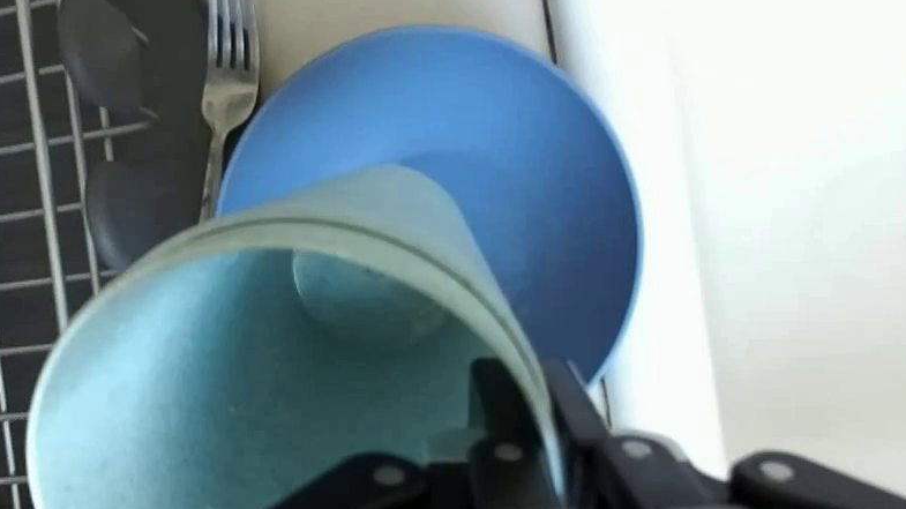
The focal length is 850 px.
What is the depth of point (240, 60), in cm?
38.8
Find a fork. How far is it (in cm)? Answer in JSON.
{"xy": [230, 91], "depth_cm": 38.9}
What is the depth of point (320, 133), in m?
0.361
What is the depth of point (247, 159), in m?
0.345
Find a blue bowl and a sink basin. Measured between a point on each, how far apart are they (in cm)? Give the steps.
Blue bowl: at (435, 100), depth ≈ 35.9 cm
Sink basin: at (824, 57), depth ≈ 50.6 cm
Difference in the image plane ≈ 25.2 cm
Depth difference = 50.6 - 35.9 = 14.7 cm
Total distance = √(difference in the image plane² + depth difference²) = √(25.2² + 14.7²) = 29.2 cm
